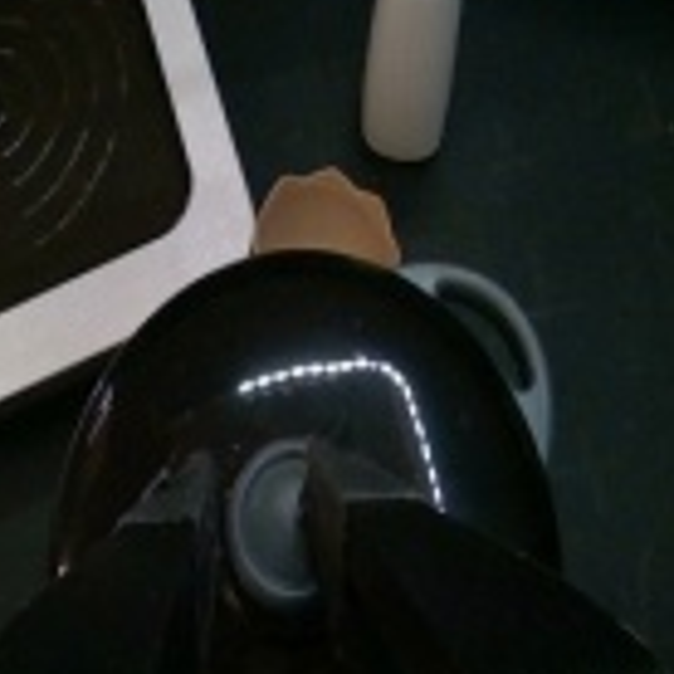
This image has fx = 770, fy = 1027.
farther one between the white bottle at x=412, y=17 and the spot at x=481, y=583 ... white bottle at x=412, y=17
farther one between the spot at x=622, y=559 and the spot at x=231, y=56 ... spot at x=231, y=56
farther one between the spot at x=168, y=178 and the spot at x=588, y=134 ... spot at x=588, y=134
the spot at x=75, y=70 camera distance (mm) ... 255
